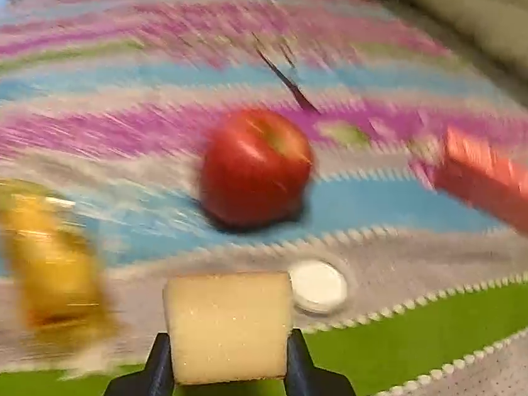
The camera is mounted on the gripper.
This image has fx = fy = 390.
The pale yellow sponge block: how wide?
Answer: 1.4 inches
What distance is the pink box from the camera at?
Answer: 10.6 inches
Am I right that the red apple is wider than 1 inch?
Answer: yes
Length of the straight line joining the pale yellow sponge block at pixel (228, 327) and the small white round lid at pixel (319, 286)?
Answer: 4.8 inches
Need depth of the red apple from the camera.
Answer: 8.9 inches
